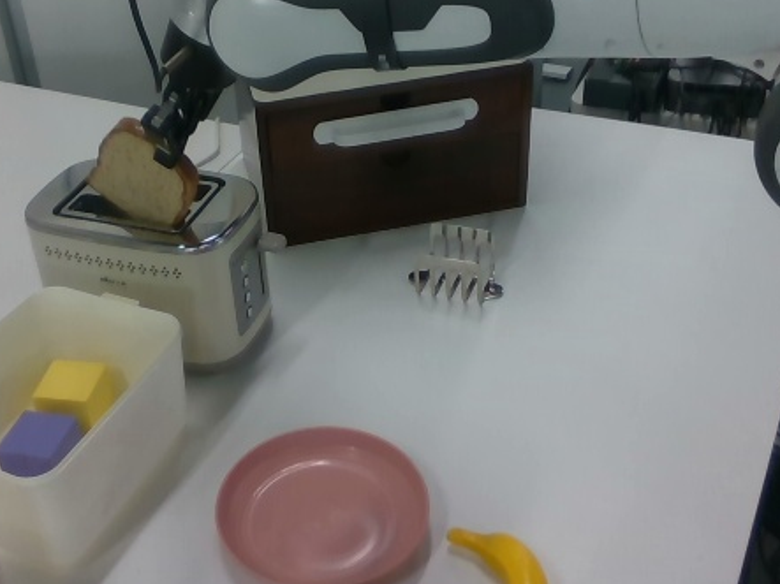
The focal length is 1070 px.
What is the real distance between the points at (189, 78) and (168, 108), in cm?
3.7
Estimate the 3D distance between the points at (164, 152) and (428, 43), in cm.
39.8
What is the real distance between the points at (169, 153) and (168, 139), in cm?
5.7
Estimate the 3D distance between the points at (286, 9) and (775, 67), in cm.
31.7
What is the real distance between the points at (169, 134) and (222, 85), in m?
0.07
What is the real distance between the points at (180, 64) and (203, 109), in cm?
8.6
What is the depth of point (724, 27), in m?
0.65
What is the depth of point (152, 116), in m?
0.96
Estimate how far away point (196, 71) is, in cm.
94.0
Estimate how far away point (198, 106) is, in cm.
98.6
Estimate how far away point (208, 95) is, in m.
1.01
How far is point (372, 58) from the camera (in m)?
0.73
